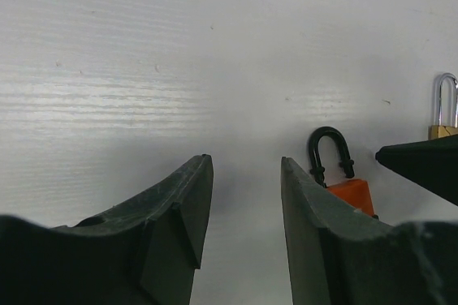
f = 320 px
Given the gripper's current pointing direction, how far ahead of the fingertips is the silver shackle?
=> 13.5 centimeters in the pointing direction.
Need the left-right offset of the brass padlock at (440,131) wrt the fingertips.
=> 16.1 centimeters to the right, more or less.
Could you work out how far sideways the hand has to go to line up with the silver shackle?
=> Estimate: 17.7 centimeters to the right.
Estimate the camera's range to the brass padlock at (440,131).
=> I'd estimate 26.8 centimeters.
